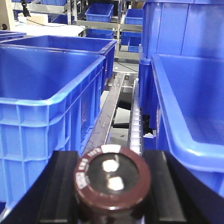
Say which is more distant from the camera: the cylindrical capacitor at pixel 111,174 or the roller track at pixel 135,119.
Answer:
the roller track
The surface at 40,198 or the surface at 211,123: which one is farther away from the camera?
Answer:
the surface at 211,123
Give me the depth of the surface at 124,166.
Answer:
9.0 cm
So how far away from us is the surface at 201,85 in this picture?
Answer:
59.5 cm
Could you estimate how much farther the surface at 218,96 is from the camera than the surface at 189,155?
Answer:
41.0 cm
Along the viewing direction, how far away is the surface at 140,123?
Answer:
61.5 cm
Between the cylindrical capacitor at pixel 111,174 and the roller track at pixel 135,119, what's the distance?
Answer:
55.5 cm
